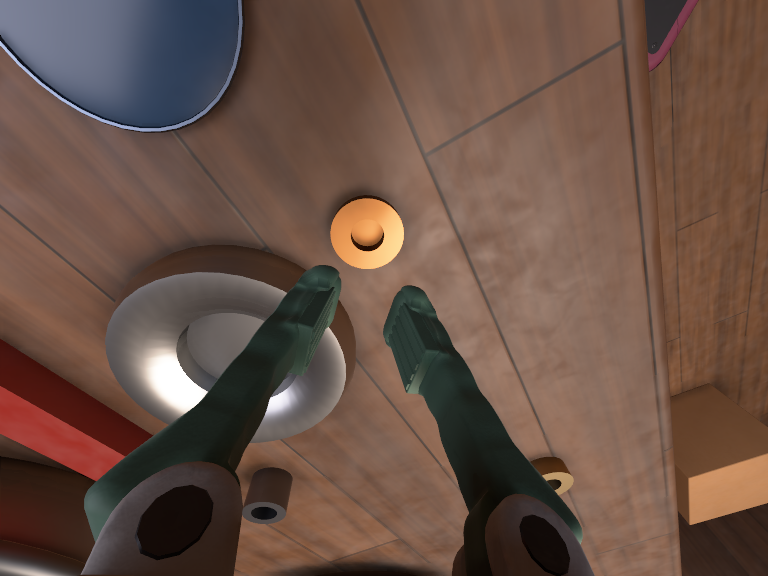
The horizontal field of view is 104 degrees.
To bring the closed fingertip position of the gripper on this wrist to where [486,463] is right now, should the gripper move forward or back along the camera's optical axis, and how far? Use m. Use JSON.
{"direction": "back", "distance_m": 0.062}

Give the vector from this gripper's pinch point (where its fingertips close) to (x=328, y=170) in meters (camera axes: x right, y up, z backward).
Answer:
(-0.025, 0.080, -0.048)

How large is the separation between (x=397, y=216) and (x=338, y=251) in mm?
45

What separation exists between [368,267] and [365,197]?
0.047 m

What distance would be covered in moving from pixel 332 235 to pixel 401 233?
45 mm

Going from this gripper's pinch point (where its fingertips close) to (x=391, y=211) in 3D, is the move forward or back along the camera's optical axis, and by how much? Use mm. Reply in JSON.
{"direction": "forward", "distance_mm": 53}

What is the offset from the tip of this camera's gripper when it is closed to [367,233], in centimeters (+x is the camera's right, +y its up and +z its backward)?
(-0.2, 4.5, -6.9)

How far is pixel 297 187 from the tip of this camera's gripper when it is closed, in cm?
9.9

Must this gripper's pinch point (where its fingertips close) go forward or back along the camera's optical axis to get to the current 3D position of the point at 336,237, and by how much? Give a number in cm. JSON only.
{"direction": "forward", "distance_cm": 5.9}

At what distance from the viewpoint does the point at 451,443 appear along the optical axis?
87 mm

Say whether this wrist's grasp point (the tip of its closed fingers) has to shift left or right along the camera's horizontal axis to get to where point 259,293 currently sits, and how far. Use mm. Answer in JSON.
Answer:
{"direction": "left", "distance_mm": 70}

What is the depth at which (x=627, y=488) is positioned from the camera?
400 mm

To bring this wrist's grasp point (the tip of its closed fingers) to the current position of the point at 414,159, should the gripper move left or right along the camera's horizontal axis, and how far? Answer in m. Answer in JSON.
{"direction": "right", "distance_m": 0.028}

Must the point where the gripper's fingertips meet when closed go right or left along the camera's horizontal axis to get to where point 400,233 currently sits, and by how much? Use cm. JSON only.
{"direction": "right", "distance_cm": 2.0}

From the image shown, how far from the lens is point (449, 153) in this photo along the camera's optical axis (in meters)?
0.184

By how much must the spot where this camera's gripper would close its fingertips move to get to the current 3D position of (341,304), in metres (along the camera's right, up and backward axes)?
(-0.023, -0.005, -0.094)

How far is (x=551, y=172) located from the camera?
0.634 ft

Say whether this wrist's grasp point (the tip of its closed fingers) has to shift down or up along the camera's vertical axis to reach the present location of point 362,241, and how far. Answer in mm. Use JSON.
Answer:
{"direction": "up", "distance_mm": 40}

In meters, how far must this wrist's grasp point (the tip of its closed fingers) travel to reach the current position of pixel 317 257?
0.089

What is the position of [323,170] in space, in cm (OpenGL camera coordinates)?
(-3.7, 7.2, -18.3)
